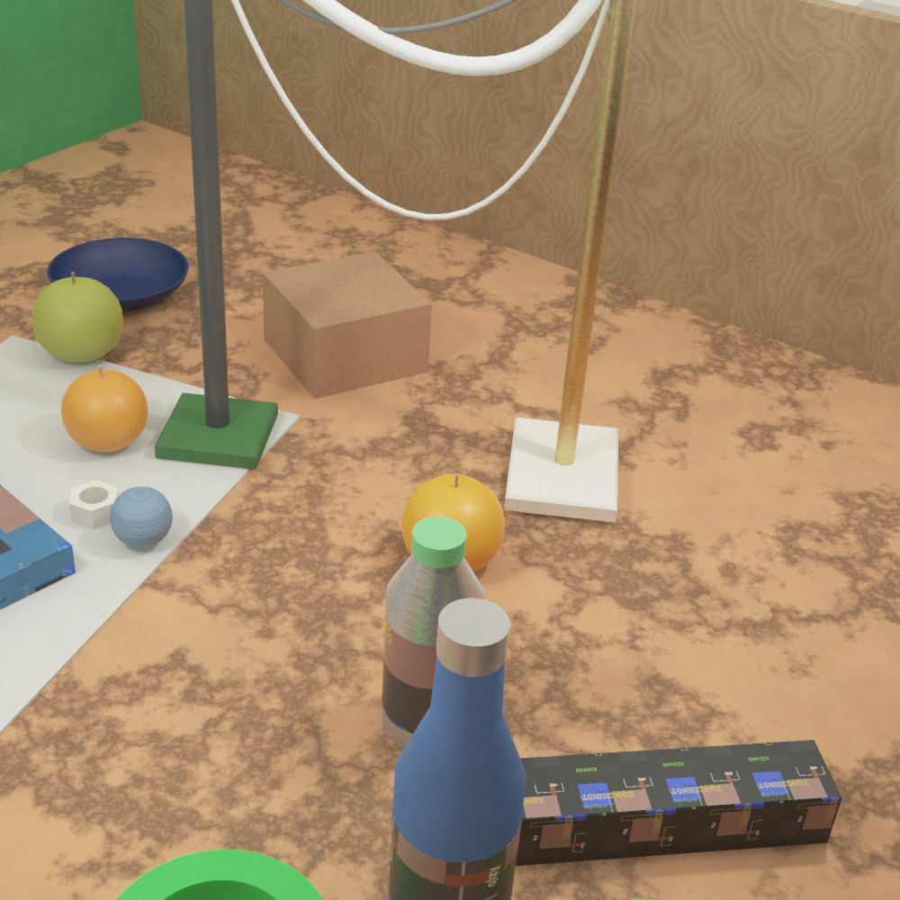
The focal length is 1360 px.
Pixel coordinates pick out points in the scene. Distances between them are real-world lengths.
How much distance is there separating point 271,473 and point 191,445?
2.53 inches

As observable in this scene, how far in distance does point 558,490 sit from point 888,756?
30.4cm

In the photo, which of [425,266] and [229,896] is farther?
[425,266]

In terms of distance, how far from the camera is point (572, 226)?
133.0 centimetres

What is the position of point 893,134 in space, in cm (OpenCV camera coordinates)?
(36.2, -25.8, 111.1)

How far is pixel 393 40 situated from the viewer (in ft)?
2.870

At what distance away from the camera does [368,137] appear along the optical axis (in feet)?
4.681

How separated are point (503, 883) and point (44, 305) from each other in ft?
2.227

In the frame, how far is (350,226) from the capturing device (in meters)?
1.406

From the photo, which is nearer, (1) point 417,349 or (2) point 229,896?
(2) point 229,896

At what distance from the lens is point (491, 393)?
115.2cm

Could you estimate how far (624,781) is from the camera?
29.61 inches

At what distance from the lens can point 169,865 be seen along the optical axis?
2.223 feet

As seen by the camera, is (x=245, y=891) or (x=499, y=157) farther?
(x=499, y=157)

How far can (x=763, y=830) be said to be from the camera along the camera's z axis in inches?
29.88

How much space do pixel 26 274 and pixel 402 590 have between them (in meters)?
0.681

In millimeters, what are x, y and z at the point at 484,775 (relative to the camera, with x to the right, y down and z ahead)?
(15, 141, 590)
